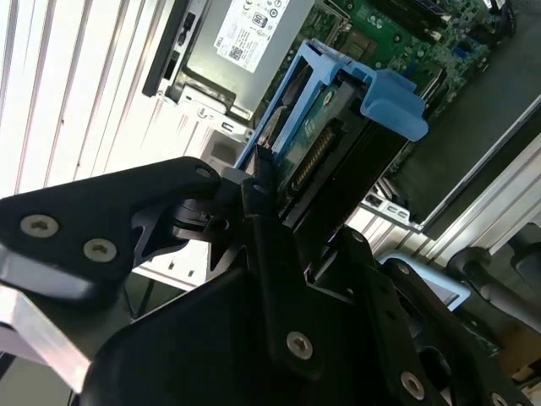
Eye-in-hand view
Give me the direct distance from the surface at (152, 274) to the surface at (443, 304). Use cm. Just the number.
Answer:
61.1
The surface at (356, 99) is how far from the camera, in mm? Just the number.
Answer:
109
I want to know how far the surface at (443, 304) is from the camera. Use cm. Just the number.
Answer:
10.8
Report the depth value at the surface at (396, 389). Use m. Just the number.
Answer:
0.065
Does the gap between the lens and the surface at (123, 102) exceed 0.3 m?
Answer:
Yes
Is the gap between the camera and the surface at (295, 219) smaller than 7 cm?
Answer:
No
